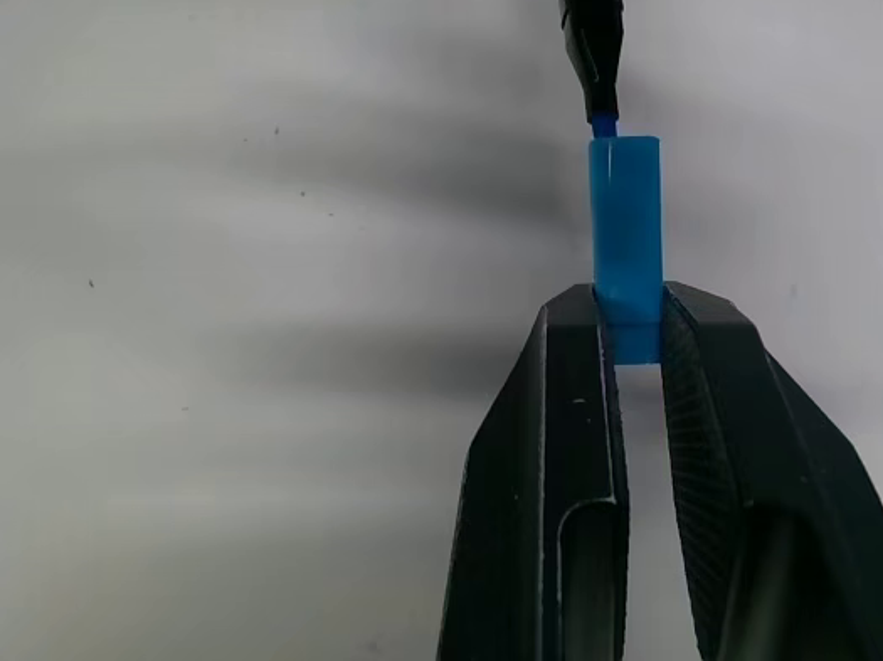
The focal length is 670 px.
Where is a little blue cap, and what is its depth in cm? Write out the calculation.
Location: (623, 232)
Edges: (624, 136), (632, 363)
Apparent size = √((632 − 624)² + (363 − 136)²) = 227 px
Physical size ≈ 3.3 cm
Depth = focal length × physical size ÷ apparent size = 670 × 3.3 ÷ 227 = 9.7 cm
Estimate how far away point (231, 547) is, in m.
0.12
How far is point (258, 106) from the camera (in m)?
0.15
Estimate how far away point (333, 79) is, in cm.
15.6
